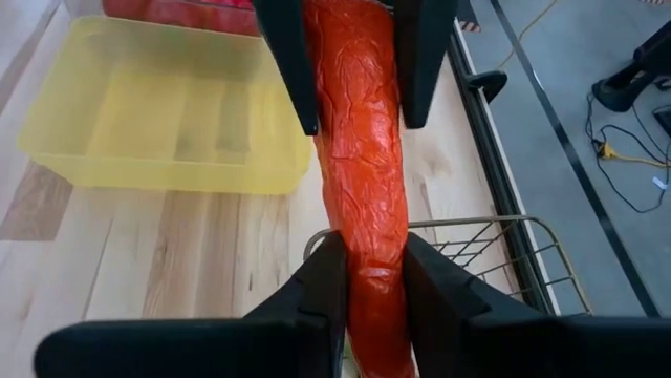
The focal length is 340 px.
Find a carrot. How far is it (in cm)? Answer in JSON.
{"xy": [348, 24], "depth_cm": 10.4}
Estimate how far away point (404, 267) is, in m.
0.095
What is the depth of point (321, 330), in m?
0.055
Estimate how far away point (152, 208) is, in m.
0.350
